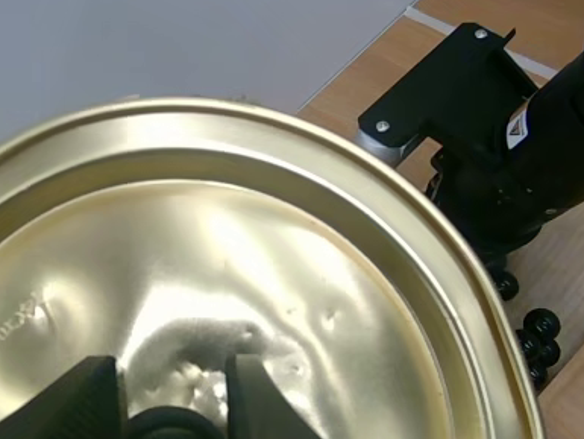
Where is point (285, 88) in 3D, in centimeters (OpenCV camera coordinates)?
(-0.6, -11.4, 51.9)

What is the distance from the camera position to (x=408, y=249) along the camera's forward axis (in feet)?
0.475

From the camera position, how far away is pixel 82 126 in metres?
0.142

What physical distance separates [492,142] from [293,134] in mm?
178

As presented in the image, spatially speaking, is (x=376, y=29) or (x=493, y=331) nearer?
(x=493, y=331)

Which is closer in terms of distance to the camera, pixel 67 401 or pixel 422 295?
pixel 67 401

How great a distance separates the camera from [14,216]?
0.460 ft

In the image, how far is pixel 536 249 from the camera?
440 millimetres

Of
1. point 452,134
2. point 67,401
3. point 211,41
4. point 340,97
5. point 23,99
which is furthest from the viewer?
point 340,97

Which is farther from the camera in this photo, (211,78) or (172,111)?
(211,78)

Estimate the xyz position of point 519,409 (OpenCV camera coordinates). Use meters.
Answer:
(0.052, 0.043, 0.139)

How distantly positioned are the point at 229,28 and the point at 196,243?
0.314m

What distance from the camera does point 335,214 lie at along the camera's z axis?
14.9cm

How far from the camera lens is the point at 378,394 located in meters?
0.145

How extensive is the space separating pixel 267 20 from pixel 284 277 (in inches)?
13.68

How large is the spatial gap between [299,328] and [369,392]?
0.075 feet

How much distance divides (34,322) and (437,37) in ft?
1.685

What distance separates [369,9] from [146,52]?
24.5 centimetres

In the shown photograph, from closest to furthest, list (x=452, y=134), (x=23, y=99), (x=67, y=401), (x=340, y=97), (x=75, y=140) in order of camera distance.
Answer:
1. (x=67, y=401)
2. (x=75, y=140)
3. (x=452, y=134)
4. (x=23, y=99)
5. (x=340, y=97)

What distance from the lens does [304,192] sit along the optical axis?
14.8cm

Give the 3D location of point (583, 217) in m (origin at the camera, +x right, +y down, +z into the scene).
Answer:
(0.210, -0.001, 0.446)

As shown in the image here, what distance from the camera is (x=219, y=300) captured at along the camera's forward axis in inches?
5.74

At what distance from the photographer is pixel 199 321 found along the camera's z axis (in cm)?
14.4
